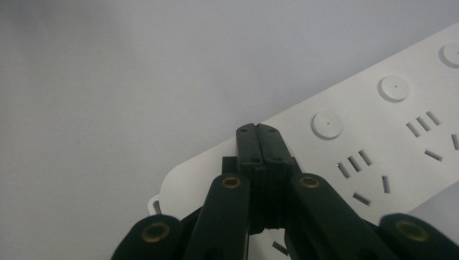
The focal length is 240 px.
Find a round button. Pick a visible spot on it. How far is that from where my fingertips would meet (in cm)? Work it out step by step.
Where the fingertips would meet: pixel (247, 148), depth ≈ 11.2 cm
Round button: pixel (326, 124), depth ≈ 11.2 cm
Ahead = object depth - fingertip depth = 11.2 - 11.2 = 0.0 cm
Right of the fingertips ≈ 3.8 cm
Down from the fingertips ≈ -1.1 cm
Total distance = sqrt(ahead^2 + right^2 + down^2) = sqrt(0.0^2 + 3.8^2 + (-1.1)^2) = 4.0 cm
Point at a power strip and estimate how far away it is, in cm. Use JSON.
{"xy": [370, 134], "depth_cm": 11.1}
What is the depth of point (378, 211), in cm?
10.0
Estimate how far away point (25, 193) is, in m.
0.135
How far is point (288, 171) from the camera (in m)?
0.075
